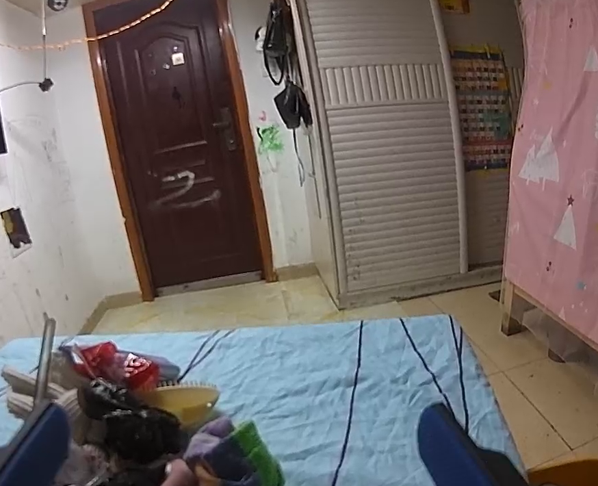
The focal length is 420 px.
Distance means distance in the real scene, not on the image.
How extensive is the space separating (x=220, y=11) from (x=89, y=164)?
1.27 meters

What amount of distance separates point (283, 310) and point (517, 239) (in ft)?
4.23

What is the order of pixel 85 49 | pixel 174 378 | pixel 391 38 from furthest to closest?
1. pixel 85 49
2. pixel 391 38
3. pixel 174 378

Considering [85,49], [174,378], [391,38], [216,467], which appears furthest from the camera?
[85,49]

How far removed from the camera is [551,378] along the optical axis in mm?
1371

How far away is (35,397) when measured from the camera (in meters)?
0.26

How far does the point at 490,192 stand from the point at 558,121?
3.065ft

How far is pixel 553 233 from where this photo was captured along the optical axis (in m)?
1.36

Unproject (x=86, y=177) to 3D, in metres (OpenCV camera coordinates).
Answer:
(-1.333, -0.449, 2.429)

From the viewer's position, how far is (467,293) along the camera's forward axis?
220.6cm

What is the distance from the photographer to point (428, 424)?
0.10 metres

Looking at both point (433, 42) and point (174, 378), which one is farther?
point (433, 42)

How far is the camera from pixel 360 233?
6.992 ft

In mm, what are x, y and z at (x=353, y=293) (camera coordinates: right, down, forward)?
(290, 265, 2216)

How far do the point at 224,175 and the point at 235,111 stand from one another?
1.354 ft

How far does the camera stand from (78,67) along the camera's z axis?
7.372 ft

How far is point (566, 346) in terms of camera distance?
1398 millimetres

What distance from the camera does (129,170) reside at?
2.51 metres

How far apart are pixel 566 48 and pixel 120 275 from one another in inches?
109.33

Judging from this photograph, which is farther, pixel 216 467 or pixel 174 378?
pixel 174 378

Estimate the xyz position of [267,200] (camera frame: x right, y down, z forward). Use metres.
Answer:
(-0.192, -0.266, 2.650)

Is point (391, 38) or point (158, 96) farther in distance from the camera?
point (158, 96)

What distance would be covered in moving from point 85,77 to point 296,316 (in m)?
1.96
